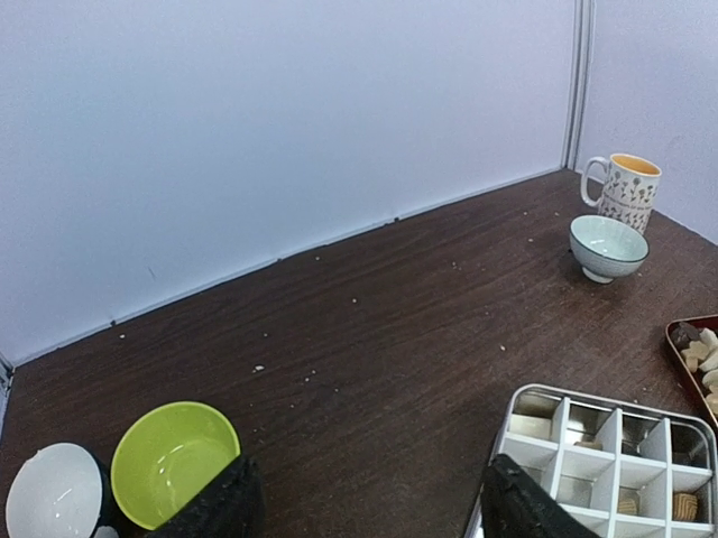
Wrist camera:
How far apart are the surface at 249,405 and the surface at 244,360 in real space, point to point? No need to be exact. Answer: roughly 6 centimeters
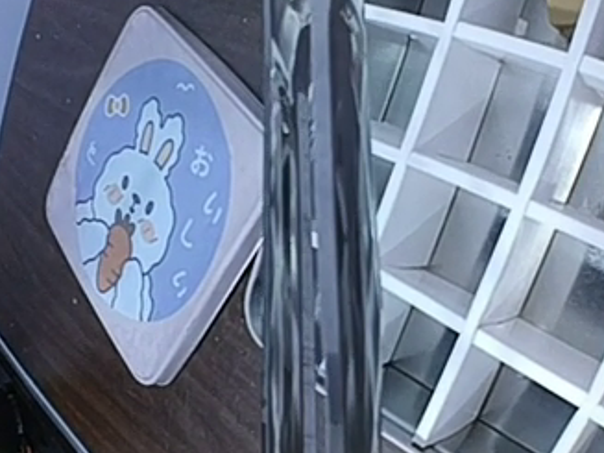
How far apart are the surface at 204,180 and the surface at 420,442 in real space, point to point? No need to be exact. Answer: roughly 20 centimeters
